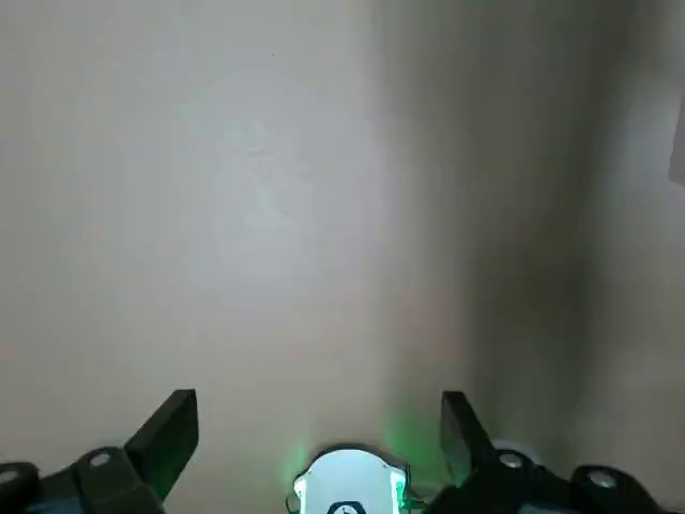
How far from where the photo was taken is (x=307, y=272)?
0.553 metres

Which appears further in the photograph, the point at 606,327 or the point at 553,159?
the point at 606,327

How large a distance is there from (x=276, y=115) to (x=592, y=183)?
38.9 cm

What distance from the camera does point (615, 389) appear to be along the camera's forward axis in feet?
2.073

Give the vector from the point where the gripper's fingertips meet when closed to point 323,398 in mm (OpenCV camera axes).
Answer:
(-23, 159, 483)

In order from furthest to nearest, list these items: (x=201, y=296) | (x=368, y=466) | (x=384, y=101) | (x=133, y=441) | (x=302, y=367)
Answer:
(x=368, y=466), (x=302, y=367), (x=201, y=296), (x=384, y=101), (x=133, y=441)

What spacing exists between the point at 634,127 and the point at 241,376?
60.8 cm

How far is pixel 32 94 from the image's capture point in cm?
46.5

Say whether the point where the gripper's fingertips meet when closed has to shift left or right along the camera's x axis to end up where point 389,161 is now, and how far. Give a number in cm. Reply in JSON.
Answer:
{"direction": "right", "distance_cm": 6.1}

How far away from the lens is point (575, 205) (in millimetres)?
516

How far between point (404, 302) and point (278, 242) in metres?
0.188

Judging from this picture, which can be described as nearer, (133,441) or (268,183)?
(133,441)

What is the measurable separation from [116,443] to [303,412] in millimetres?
320

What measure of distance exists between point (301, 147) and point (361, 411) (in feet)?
1.347

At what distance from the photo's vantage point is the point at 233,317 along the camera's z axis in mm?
582

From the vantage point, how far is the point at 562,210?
51.9 centimetres

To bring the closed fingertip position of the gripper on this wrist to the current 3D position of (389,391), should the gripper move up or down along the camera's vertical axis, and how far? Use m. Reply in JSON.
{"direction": "down", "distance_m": 0.146}

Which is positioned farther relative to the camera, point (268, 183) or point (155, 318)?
point (155, 318)

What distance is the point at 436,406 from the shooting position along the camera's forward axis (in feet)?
2.117

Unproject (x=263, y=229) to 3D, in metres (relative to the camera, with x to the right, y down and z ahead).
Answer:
(-0.102, -0.042, 0.529)

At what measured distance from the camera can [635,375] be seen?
0.621 meters

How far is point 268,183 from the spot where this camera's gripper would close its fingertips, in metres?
0.389

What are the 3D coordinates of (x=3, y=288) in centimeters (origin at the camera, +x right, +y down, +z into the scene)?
(-46.6, 3.5, 56.3)

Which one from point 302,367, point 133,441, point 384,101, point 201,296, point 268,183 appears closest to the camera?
point 133,441

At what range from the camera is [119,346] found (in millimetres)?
601

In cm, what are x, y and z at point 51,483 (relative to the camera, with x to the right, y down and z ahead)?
(-6.9, 5.2, 9.7)
